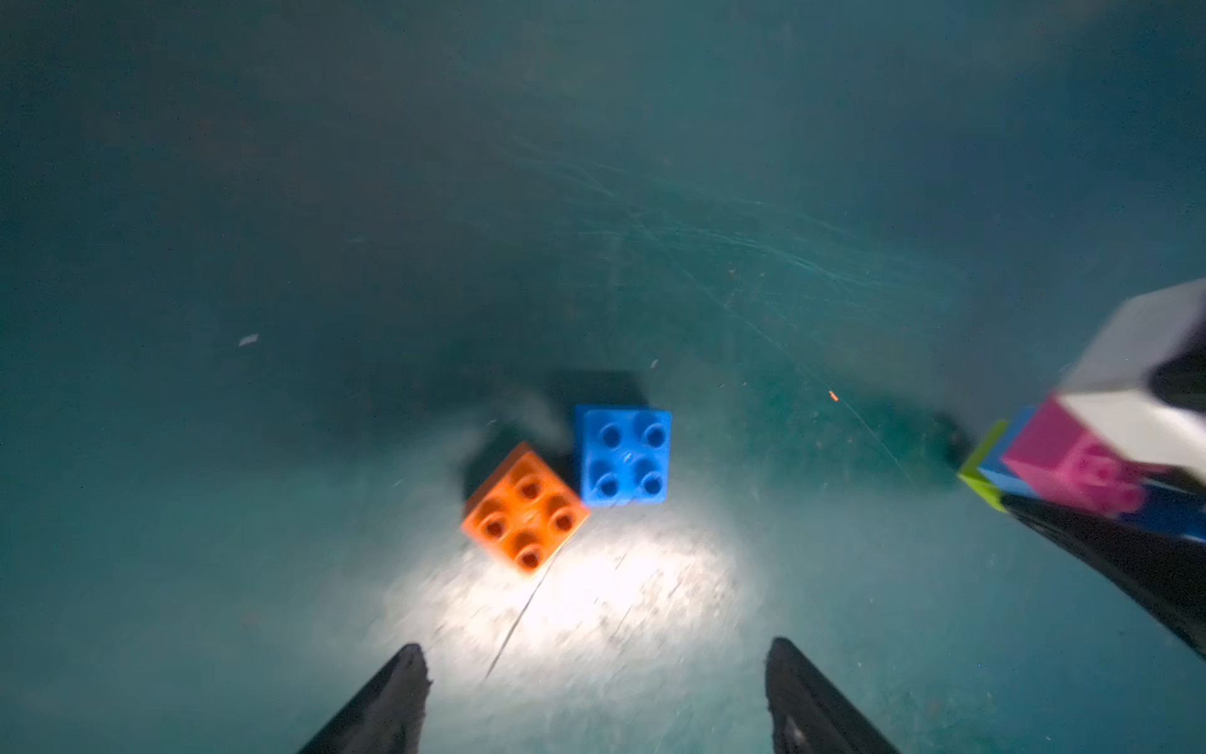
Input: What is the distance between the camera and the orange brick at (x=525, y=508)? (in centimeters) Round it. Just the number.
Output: 14
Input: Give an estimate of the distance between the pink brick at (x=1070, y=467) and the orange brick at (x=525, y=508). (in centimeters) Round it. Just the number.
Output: 19
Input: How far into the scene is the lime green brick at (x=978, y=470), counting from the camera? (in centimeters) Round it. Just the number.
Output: 19
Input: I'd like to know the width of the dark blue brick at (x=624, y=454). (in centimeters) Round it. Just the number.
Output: 3
